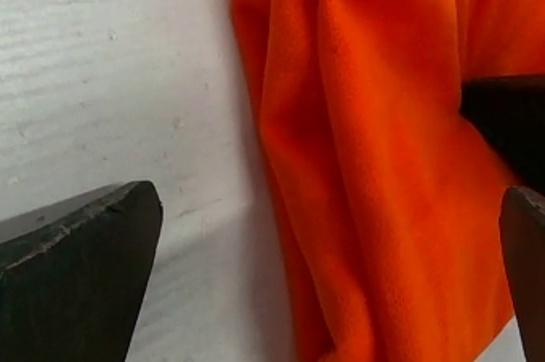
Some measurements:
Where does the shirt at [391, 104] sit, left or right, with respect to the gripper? Easy: right.
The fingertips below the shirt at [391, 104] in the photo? Yes.
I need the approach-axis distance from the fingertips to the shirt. The shirt is 1.6 inches ahead.
